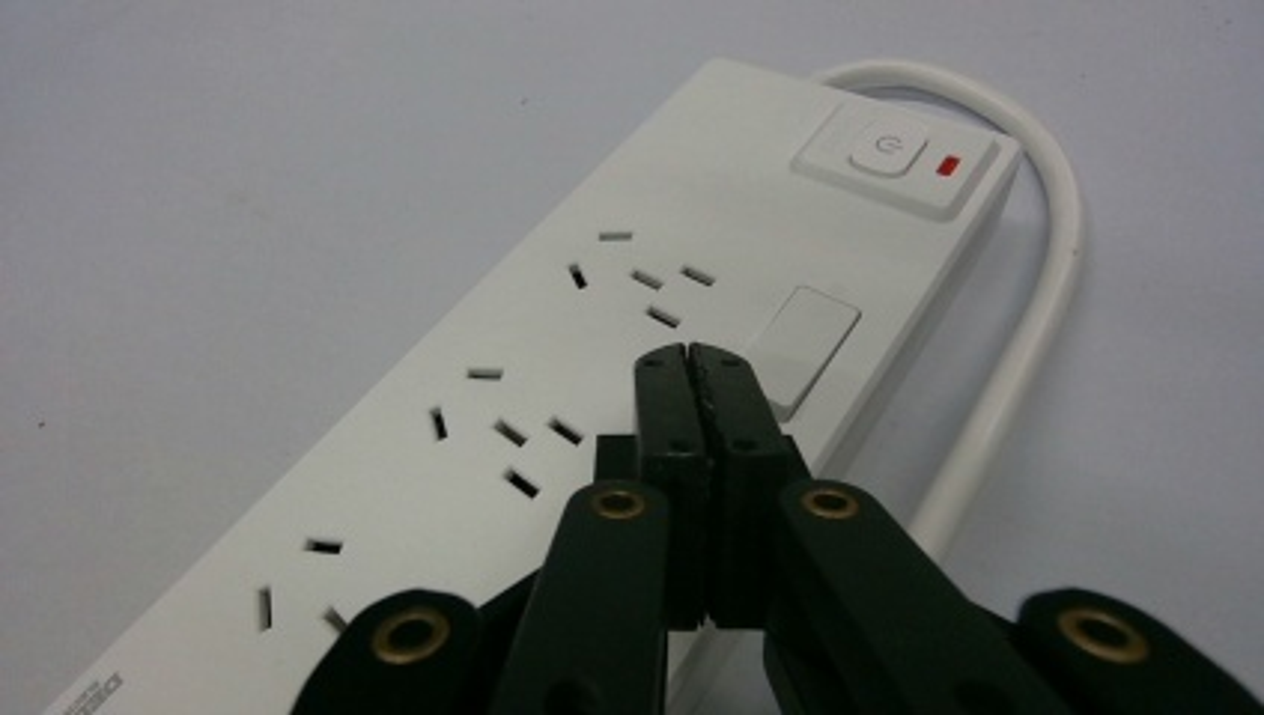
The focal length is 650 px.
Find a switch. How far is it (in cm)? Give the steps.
Pixel: (797, 344)
Endpoints: (766, 328), (822, 367)
Apparent size = √((822 - 766)² + (367 - 328)²) = 68 px
Real size ≈ 1.3 cm
Distance from the camera = focal length · real size / apparent size = 650 · 1.3 / 68 = 12.4 cm
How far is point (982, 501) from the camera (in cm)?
12.6
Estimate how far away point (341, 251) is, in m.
0.199
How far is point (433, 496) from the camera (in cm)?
11.9
